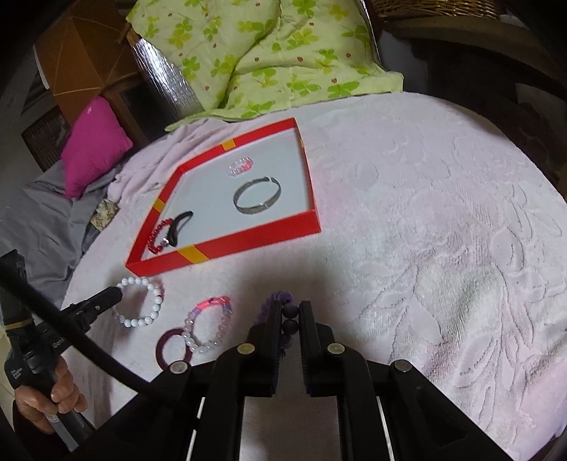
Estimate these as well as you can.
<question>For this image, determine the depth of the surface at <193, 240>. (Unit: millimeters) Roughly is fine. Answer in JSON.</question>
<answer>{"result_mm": 259}</answer>
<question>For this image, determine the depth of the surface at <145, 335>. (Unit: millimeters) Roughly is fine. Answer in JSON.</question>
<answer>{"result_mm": 202}</answer>
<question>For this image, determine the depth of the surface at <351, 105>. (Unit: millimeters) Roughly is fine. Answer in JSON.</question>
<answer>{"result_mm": 414}</answer>
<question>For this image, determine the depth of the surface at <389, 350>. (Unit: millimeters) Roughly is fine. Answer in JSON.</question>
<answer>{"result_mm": 127}</answer>
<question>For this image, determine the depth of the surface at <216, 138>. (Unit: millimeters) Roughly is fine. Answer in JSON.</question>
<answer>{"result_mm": 508}</answer>
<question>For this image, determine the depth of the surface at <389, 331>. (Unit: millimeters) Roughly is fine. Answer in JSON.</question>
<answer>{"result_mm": 135}</answer>
